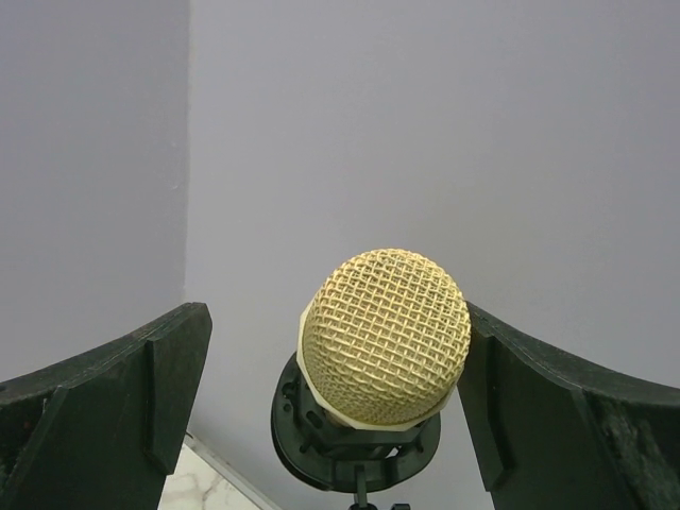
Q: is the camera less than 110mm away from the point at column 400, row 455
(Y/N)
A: N
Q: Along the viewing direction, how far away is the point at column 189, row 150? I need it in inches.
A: 16.2
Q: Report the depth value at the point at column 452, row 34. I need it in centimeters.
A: 26.5
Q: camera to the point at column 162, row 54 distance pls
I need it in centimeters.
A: 35.3
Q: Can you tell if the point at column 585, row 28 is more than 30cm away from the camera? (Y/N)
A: N
